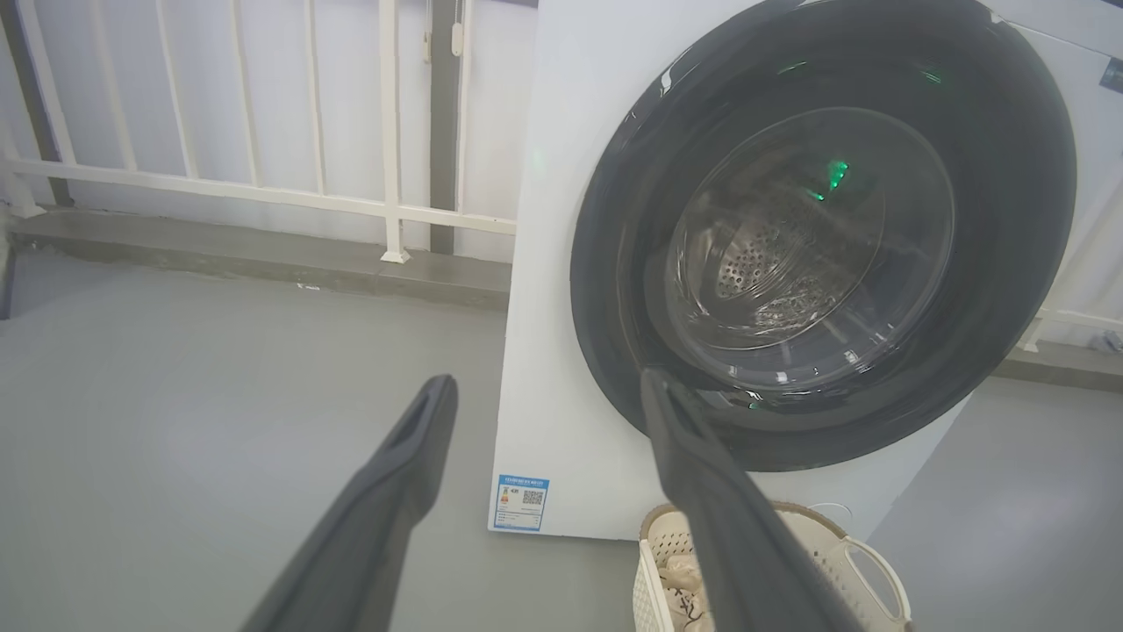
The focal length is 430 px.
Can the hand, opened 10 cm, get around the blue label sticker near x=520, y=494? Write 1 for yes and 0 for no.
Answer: 1
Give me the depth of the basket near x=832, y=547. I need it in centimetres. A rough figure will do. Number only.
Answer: 57
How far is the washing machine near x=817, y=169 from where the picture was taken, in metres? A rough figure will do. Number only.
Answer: 0.42
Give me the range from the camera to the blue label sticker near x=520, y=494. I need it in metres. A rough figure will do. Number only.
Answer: 0.58
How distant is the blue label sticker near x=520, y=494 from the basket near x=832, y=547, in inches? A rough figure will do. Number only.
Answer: 17
